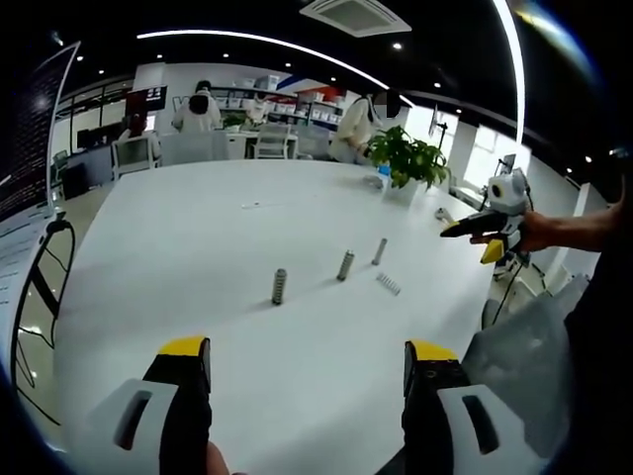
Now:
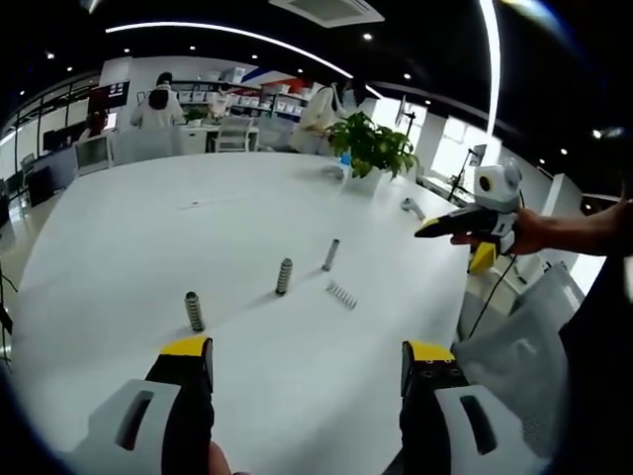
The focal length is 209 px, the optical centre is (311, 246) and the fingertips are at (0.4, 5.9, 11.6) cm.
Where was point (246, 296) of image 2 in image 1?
[310, 281]
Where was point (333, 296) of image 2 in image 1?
[382, 284]
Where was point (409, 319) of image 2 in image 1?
[444, 304]
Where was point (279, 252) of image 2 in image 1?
[335, 248]
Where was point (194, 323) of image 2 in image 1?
[276, 296]
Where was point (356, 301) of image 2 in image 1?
[400, 288]
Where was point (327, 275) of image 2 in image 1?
[376, 268]
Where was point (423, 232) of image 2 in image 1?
[447, 232]
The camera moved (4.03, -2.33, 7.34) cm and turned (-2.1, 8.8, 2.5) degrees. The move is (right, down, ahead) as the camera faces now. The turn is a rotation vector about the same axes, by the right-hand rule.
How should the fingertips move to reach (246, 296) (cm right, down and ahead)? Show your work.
Same point in image 1: (310, 281)
Lens distortion: too large to triangulate
Estimated depth ≈ 26.9 cm
Right of the camera ≈ -8.8 cm
Down from the camera ≈ 6.8 cm
From the fingertips = (right, down, depth) − fingertips = (-8.8, 6.8, 26.9) − (0.4, 5.9, 11.6) = (-9.2, 0.9, 15.3) cm
Is that point where the fingertips would close? no
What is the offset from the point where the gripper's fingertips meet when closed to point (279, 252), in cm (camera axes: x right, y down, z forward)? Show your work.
Same point in image 1: (335, 248)
Lens distortion: small
Corrected for the turn = (335, 248) rotated by (2.1, -8.8, -2.5) degrees = (303, 240)
Disparity in x = 303 − 279 = 24 px
Pixels from centre = 303 − 311 = -8 px
Depth = (focal length × move right − pixels from centre × move ahead) / disparity = (209 × 4.03 − (-8) × 7.34) / 24 = (842.27 − (-58.72)) / 24 = 900.99 / 24 = 37.5 cm
Right of the camera = (x − centre x) × depth / focal length = (279 − 311) × 37.5 / 209 = -5.7 cm
Down from the camera = (y − centre y) × depth / focal length = (252 − 246) × 37.5 / 209 = 1.1 cm
From the fingertips = (right, down, depth) − fingertips = (-5.7, 1.1, 37.5) − (0.4, 5.9, 11.6) = (-6.1, -4.8, 25.9) cm
Is that point where the fingertips would close? no
